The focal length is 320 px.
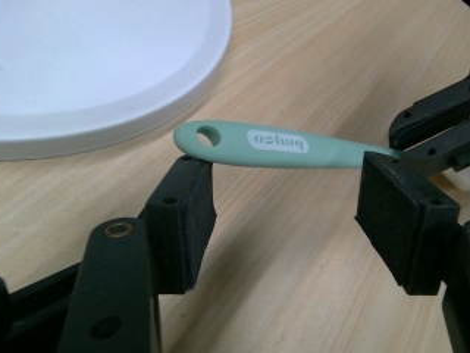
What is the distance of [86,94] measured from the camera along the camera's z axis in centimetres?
13.7

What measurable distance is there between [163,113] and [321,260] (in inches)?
3.81

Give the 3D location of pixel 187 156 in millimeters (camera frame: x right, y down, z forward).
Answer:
(-13, -6, 92)

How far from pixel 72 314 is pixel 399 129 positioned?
13.3cm

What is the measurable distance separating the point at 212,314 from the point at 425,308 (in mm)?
104

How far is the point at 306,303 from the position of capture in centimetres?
13.0

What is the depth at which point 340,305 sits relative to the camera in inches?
5.27

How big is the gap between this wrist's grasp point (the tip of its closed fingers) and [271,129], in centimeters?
2.1

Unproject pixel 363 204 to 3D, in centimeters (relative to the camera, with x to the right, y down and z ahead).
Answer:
(4.1, 0.9, 9.7)

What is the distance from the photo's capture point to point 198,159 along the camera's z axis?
90 mm

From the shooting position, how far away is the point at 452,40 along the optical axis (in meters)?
0.294

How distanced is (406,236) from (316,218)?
7.7cm

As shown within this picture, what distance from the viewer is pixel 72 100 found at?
13.4 cm

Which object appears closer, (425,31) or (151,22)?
(151,22)

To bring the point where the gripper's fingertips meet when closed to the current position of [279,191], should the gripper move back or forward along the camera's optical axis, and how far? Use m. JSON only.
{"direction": "forward", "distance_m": 0.043}

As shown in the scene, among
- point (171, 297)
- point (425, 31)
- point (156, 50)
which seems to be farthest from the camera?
point (425, 31)

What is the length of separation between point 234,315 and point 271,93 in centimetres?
12.0

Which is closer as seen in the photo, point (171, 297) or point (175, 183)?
point (175, 183)

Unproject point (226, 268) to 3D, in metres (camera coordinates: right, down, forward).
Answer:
(-0.003, 0.037, 0.129)

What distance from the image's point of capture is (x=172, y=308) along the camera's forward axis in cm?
11.7

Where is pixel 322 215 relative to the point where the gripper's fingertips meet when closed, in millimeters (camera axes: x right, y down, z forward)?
(22, 17, 43)

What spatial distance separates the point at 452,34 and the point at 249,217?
1.027 feet

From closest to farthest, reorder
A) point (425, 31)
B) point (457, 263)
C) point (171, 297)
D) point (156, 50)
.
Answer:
point (457, 263)
point (171, 297)
point (156, 50)
point (425, 31)

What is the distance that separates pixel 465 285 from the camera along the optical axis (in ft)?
0.214

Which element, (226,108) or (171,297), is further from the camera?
(226,108)

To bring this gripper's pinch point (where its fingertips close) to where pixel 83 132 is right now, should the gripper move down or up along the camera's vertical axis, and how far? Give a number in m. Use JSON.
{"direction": "up", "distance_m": 0.019}

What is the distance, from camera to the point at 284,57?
0.664 feet
